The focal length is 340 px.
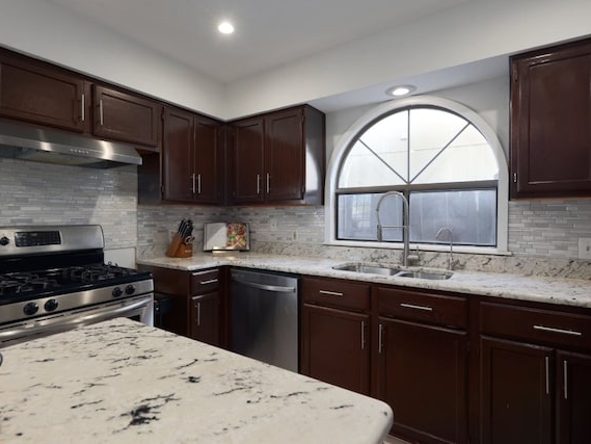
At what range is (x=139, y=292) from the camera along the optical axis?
88.8 inches

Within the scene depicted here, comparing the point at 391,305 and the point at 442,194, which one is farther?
the point at 442,194

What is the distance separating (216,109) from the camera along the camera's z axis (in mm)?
3210

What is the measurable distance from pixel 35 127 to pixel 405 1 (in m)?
2.35

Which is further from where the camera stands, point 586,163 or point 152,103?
point 152,103

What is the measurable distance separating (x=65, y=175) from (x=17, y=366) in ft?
6.84

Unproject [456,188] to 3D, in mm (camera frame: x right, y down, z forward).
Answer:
(1185, -245, 2573)

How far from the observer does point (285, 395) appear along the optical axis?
67cm

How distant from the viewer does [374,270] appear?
2.74 m

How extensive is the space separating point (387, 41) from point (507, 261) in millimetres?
1683

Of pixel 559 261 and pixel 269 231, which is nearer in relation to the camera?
pixel 559 261

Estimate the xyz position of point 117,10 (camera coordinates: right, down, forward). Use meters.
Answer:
(-1.12, -1.33, 2.15)

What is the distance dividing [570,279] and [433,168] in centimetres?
111

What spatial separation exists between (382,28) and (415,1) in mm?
317

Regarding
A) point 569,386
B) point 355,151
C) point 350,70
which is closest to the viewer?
point 569,386

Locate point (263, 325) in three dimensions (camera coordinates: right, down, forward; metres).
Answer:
(-0.25, 0.80, 2.65)

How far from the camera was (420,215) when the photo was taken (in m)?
2.73

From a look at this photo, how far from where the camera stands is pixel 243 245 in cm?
349

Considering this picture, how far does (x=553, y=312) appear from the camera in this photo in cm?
164

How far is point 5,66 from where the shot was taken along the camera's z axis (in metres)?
1.91

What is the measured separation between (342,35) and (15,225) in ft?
8.40

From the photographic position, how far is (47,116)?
2078mm

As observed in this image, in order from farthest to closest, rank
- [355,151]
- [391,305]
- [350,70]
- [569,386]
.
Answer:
[355,151] → [350,70] → [391,305] → [569,386]
